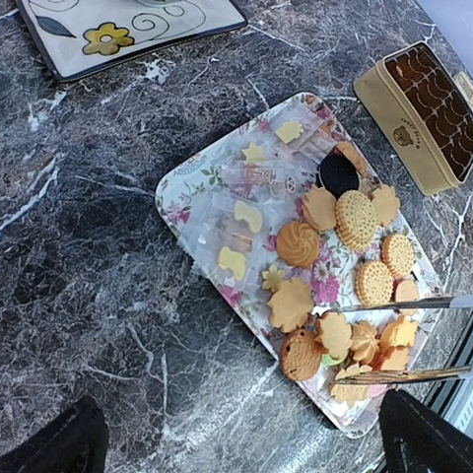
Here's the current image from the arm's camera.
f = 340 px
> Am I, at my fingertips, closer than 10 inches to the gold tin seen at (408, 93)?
no
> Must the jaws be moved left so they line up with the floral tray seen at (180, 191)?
yes
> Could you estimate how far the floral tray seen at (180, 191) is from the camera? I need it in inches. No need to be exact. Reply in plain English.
Somewhere near 10 inches.
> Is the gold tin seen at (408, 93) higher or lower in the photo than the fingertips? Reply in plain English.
The gold tin seen at (408, 93) is higher in the photo.
